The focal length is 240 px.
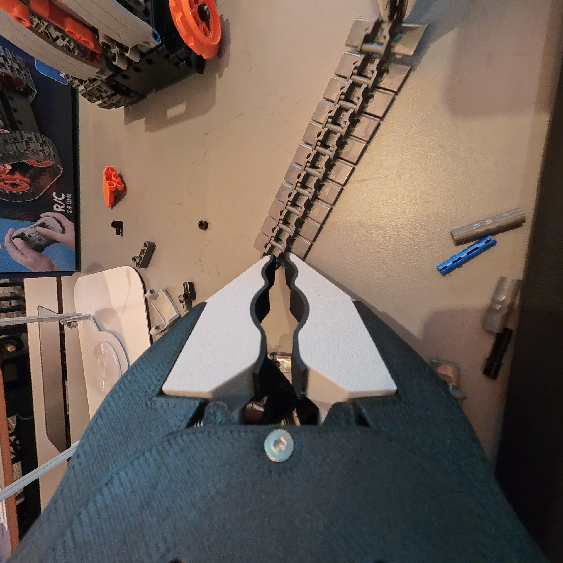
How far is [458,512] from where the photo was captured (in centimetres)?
4.1

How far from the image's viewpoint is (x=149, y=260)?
23.6 cm

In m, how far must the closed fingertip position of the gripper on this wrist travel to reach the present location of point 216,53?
0.159

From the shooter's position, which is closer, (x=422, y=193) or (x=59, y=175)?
(x=422, y=193)

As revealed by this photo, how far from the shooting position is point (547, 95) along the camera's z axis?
9.4 cm

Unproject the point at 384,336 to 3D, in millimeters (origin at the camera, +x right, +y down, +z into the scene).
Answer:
(35, 18, 80)

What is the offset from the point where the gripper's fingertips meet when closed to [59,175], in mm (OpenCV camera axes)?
(-266, -112, 131)

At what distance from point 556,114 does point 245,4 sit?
0.191 meters

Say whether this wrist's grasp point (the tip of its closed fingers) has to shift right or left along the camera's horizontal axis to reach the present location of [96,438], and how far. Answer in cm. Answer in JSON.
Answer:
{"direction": "left", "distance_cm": 4.2}

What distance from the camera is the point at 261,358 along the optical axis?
0.237 feet

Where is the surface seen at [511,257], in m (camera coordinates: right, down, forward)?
(0.100, -0.010, 0.102)

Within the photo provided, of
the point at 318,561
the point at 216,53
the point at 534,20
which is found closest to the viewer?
the point at 318,561

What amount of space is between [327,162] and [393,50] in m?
0.056

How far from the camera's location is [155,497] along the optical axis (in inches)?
1.67

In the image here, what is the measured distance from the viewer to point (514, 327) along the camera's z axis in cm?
10.3

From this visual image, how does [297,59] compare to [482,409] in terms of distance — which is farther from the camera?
[297,59]

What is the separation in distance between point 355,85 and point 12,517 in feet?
7.555

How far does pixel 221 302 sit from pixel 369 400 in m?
0.062

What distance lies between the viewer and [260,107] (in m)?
0.160

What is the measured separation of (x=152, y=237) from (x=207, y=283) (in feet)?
0.282

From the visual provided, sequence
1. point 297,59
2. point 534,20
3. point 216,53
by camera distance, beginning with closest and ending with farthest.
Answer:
point 534,20, point 297,59, point 216,53

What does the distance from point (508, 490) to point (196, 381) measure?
0.138 metres

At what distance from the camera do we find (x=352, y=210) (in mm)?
134

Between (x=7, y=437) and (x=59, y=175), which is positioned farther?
(x=7, y=437)

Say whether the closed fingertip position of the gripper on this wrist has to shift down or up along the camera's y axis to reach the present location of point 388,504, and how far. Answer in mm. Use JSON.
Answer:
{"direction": "down", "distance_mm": 55}

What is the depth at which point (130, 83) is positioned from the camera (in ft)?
0.631

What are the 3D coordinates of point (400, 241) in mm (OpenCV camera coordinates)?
(62, -21, 124)
